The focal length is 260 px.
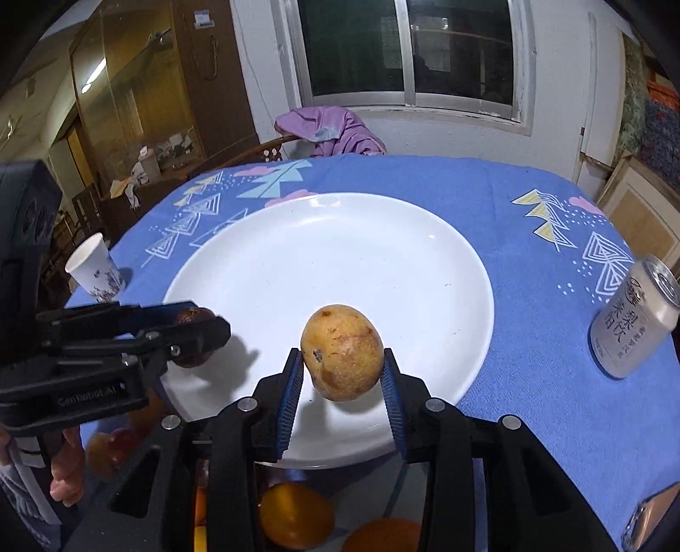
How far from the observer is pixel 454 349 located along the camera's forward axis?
0.495 ft

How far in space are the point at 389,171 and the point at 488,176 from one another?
0.162m

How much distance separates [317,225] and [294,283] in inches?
2.99

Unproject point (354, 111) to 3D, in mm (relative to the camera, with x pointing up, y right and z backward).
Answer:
(854, 59, -1045)

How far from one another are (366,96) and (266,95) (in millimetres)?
507

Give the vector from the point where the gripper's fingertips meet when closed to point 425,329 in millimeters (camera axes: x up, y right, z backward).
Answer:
(9, 58, -48)

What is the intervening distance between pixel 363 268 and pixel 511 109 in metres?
1.303

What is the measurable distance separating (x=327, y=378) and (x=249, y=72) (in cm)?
148.0

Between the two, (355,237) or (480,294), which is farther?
(355,237)

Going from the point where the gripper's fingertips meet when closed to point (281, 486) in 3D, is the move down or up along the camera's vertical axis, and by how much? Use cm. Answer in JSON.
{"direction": "down", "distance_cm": 5.8}

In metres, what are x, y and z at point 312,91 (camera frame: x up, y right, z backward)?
(1.062, -0.159, -1.100)

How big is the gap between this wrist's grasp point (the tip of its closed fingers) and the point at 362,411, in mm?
38

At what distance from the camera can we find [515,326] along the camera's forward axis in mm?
173

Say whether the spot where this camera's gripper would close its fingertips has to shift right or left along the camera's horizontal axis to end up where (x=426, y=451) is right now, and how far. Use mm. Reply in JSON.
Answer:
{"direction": "right", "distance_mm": 24}

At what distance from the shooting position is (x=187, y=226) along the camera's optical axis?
35.4 cm

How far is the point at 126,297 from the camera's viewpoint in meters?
0.261

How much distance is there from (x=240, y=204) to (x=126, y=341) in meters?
0.331

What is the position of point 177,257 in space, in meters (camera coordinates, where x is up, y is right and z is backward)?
(0.043, -0.220, -0.299)

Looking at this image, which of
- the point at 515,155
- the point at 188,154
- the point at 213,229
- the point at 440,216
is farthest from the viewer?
the point at 188,154

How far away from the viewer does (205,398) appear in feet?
0.473

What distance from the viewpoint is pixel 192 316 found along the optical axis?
143 millimetres

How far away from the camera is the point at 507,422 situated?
0.206 ft

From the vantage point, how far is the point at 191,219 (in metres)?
0.370

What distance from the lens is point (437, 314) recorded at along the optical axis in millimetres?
183

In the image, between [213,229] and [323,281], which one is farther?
[213,229]

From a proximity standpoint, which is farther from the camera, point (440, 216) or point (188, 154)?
point (188, 154)

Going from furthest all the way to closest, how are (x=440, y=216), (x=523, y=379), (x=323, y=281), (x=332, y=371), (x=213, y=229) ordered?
(x=213, y=229) > (x=440, y=216) > (x=323, y=281) > (x=523, y=379) > (x=332, y=371)
